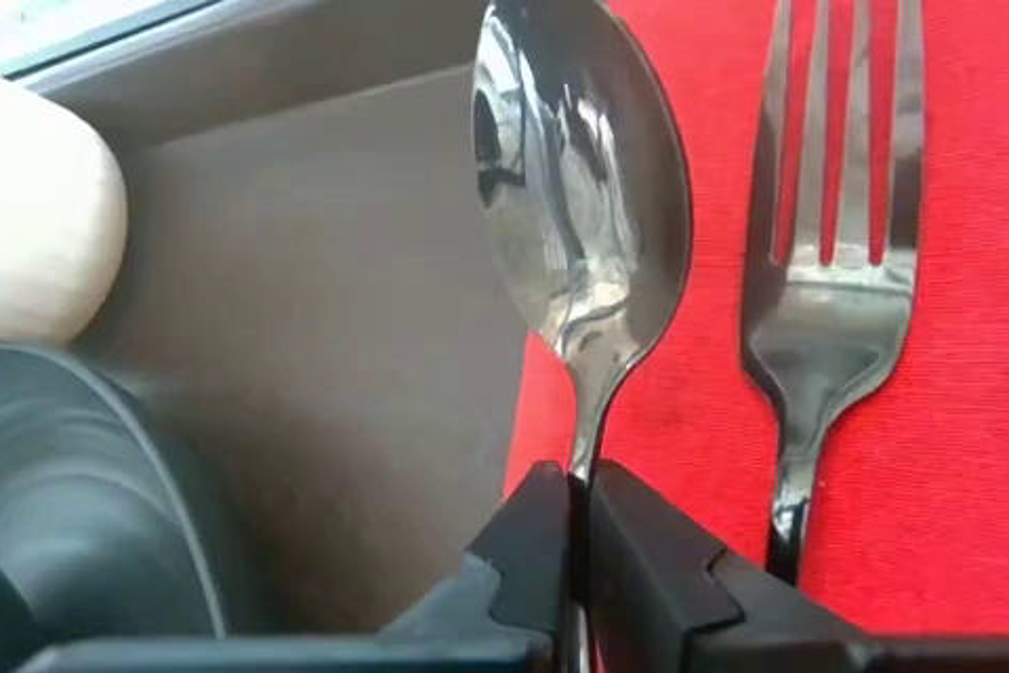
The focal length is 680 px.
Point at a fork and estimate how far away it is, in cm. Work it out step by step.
Location: (827, 308)
Edges: (744, 284), (914, 296)
Span in the image = √((914 - 744)² + (296 - 284)²) = 170 px
Actual span ≈ 2.4 cm
Distance from the camera = focal length × actual span / span in the image = 680 × 2.4 / 170 = 9.6 cm
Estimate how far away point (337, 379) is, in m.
0.161
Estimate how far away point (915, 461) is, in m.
0.093
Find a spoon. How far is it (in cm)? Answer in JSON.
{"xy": [583, 181], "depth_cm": 10.0}
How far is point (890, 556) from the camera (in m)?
0.091
